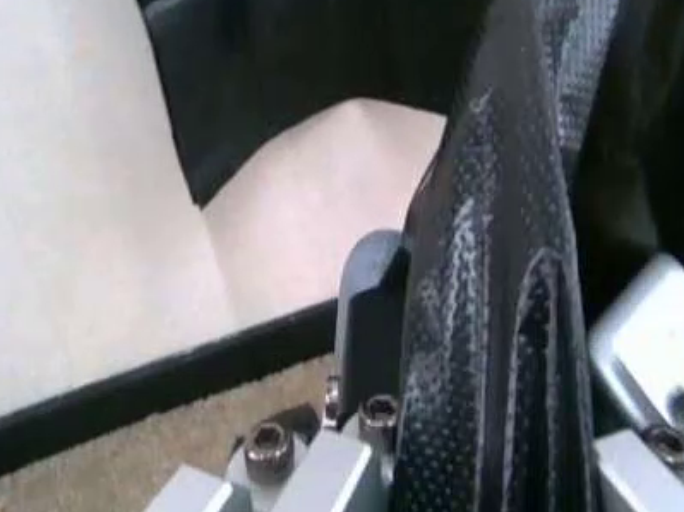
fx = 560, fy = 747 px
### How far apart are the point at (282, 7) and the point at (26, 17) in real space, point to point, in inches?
The point at (282, 7) and the point at (26, 17) sit about 6.8 in from each other.

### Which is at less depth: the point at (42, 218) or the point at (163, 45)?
Of the point at (42, 218) and the point at (163, 45), the shallower in depth is the point at (163, 45).

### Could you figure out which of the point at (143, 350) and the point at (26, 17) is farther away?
Between the point at (143, 350) and the point at (26, 17), the more distant from the lens is the point at (143, 350).

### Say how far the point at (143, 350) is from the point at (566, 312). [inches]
As the crow flies, the point at (143, 350) to the point at (566, 312) is 20.5 in.

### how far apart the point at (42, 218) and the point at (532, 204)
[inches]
Between the point at (42, 218) and the point at (532, 204), the distance is 18.2 in.

